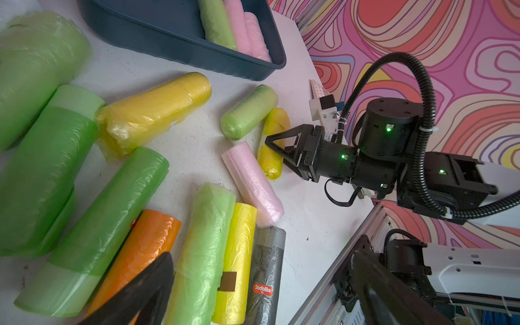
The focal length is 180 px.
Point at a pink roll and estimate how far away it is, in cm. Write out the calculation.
Position in the image: (257, 192)
Endpoints: (233, 146), (274, 222)
Size in pixels = sqrt((274 - 233)^2 + (222 - 146)^2) = 86 px
Real size: about 12.8 cm
Depth = focal length * real size / size in pixels = 180 * 12.8 / 86 = 26.8 cm
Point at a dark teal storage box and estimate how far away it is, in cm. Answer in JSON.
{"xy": [156, 27], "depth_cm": 22.6}
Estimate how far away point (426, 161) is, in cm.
24.4
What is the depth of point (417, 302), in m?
0.061
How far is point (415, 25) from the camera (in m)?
0.510
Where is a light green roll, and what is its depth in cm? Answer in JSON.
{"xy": [248, 113], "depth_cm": 32.1}
